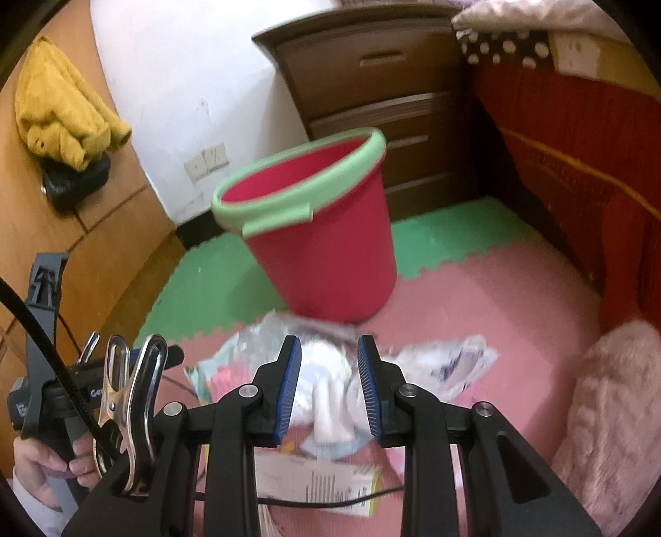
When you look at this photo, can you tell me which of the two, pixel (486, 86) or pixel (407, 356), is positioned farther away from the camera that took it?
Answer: pixel (486, 86)
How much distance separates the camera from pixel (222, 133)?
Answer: 73.4 cm
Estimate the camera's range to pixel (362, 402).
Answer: 22.7 cm
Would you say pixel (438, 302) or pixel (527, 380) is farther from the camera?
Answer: pixel (438, 302)
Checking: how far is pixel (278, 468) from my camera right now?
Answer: 21.5 cm
